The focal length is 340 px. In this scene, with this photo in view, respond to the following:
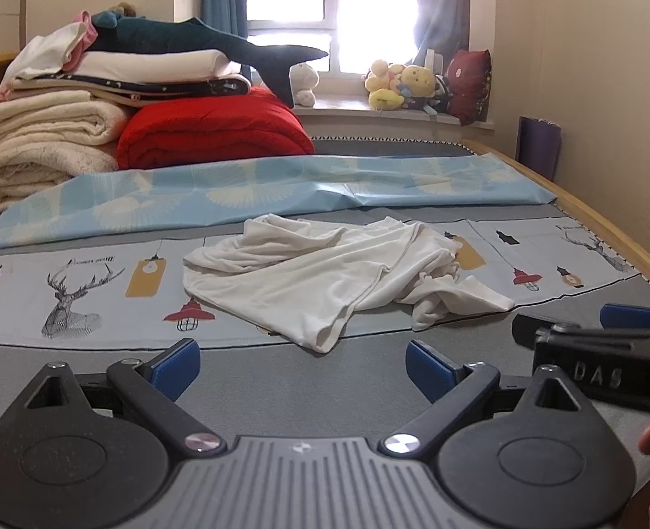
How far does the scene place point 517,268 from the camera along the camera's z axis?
74.2cm

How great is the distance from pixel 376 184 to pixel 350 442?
1.025 m

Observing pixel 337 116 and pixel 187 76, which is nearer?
pixel 187 76

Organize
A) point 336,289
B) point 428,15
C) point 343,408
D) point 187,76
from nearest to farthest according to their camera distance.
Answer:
point 343,408, point 336,289, point 187,76, point 428,15

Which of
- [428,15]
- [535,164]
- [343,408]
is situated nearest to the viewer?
[343,408]

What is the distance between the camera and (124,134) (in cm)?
85.0

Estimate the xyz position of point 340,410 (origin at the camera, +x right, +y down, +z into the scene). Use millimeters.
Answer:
(23, 199, 437)

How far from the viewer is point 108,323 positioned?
520 mm

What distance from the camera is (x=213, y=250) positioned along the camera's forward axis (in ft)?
2.388

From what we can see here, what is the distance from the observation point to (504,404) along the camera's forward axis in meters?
0.086

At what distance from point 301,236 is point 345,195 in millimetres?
222

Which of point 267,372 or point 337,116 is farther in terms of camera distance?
point 337,116

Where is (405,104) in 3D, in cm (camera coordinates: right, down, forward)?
(41.8, -80.4, 155.3)

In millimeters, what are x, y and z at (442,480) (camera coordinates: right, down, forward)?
(22, 39, 49)

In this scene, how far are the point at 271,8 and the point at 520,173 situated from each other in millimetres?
1774

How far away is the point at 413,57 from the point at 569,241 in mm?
1467

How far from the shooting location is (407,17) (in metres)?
1.792

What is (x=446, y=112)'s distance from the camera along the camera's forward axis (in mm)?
1554

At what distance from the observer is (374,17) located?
1.795m

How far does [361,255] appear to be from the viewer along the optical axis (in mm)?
745

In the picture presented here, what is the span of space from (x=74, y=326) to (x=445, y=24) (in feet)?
7.572

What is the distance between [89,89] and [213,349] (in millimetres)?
942

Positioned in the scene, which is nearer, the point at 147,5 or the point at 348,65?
the point at 147,5
